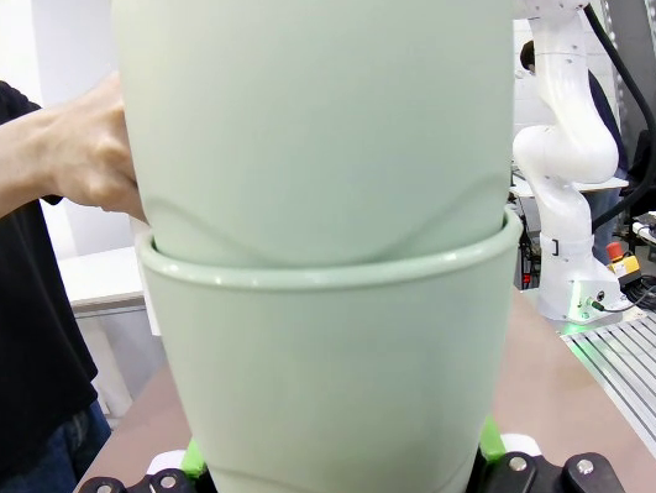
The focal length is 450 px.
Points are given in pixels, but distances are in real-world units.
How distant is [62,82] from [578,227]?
6.845ft

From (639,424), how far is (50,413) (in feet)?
2.87

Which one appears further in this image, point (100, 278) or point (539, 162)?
point (100, 278)

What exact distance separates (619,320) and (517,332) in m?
0.40

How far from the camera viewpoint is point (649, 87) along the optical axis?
285.2cm

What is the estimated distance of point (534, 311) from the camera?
25.37 inches

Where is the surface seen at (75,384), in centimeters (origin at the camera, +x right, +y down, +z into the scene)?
(-39.3, 21.2, 59.9)

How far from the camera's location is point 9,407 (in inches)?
18.16

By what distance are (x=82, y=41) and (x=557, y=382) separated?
226.4 centimetres

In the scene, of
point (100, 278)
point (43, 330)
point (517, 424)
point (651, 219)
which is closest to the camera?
point (517, 424)

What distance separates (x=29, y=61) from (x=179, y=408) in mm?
1848

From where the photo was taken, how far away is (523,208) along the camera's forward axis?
2007 mm

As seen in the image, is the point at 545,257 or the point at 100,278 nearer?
the point at 545,257

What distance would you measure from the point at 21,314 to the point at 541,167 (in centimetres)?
94.0

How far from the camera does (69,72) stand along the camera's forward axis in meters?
1.75

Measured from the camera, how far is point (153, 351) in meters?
2.34

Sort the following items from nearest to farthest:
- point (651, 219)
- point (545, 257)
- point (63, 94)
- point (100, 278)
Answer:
point (545, 257), point (651, 219), point (100, 278), point (63, 94)

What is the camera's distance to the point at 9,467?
440mm

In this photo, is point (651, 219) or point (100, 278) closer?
point (651, 219)

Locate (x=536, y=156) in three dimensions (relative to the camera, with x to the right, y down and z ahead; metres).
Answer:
(0.414, -0.182, 0.815)

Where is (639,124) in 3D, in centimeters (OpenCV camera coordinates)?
(268.9, -109.0, 312.5)

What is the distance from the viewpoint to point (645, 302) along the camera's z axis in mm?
831

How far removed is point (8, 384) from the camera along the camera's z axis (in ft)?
1.54
